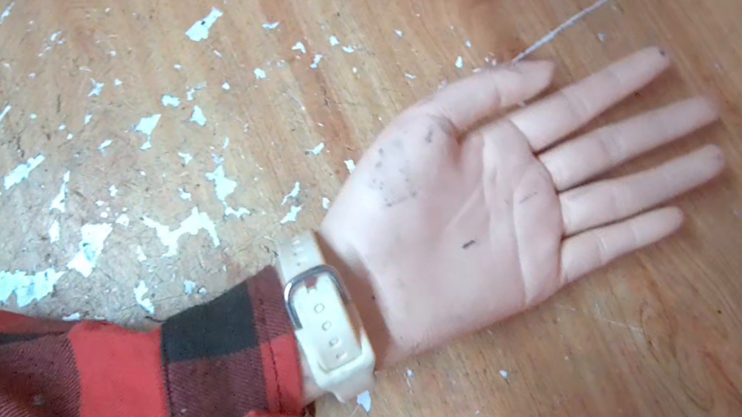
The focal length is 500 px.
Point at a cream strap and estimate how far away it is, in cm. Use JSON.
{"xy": [336, 350], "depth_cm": 15.8}
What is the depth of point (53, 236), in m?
0.223
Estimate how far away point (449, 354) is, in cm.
21.3
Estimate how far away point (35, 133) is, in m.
0.234
